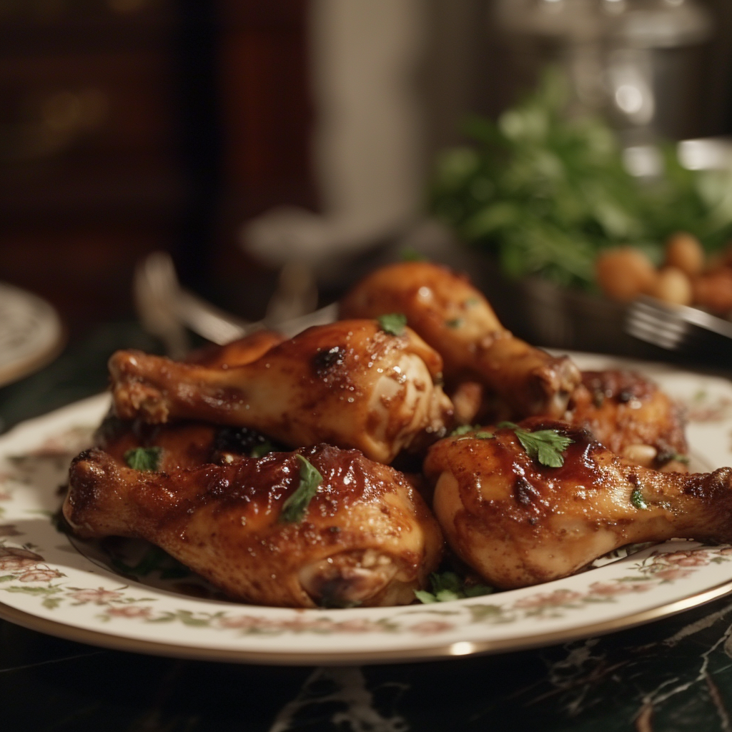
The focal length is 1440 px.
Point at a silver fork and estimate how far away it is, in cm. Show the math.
Pixel: (197, 312)
Opposite edges: (134, 297), (331, 322)
Size in the image = √((331 − 134)² + (322 − 297)²) = 199 px
Physical size ≈ 10.7 cm
Depth = focal length × physical size ÷ size in the image = 1440 × 10.7 ÷ 199 = 77.4 cm
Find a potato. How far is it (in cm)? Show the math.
Pixel: (625, 273)
Opposite edges: (596, 267), (655, 279)
Size in the image = √((655 − 596)² + (279 − 267)²) = 60 px
Physical size ≈ 3.1 cm
Depth = focal length × physical size ÷ size in the image = 1440 × 3.1 ÷ 60 = 74.4 cm
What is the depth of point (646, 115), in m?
0.96
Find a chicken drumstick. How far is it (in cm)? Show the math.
Pixel: (254, 532)
Opposite edges: (66, 497), (441, 550)
Size in the image = √((441 − 66)² + (550 − 497)²) = 379 px
Physical size ≈ 11.7 cm
Depth = focal length × physical size ÷ size in the image = 1440 × 11.7 ÷ 379 = 44.5 cm
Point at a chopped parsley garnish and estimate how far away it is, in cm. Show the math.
Pixel: (449, 588)
Opposite edges: (414, 590), (492, 587)
Size in the image = √((492 − 414)² + (590 − 587)²) = 78 px
Physical size ≈ 2.4 cm
Depth = focal length × physical size ÷ size in the image = 1440 × 2.4 ÷ 78 = 44.3 cm
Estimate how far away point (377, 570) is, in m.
0.44
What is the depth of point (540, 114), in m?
0.88
